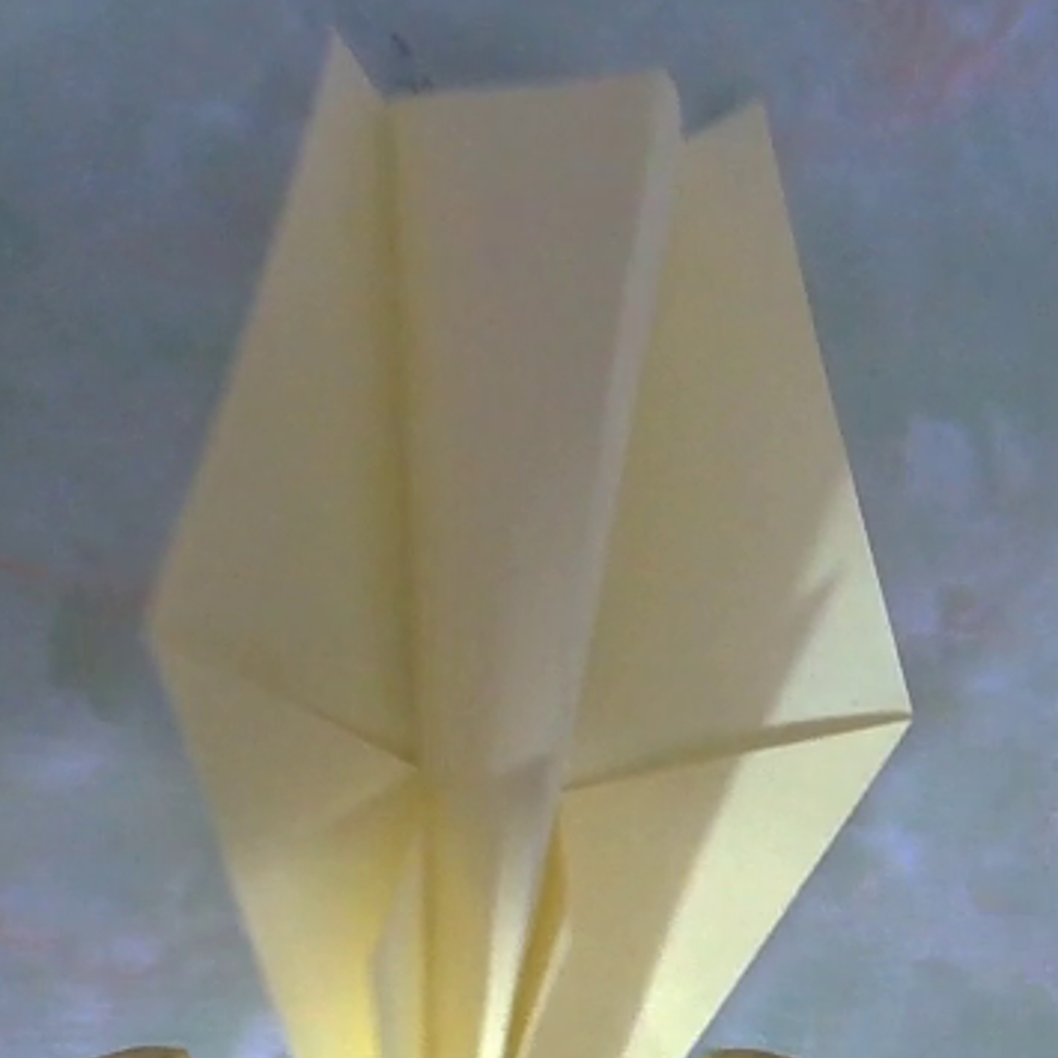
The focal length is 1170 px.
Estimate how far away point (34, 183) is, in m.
0.179
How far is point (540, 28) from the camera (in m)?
0.188
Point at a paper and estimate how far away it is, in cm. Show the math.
Position in the image: (526, 642)
Opposite edges: (196, 762), (879, 594)
Size in pixels = sqrt((879 - 196)^2 + (762 - 594)^2) = 703 px
Real size ≈ 9.8 cm
Distance = focal length * real size / size in pixels = 1170 * 9.8 / 703 = 16.3 cm
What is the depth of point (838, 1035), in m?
0.196
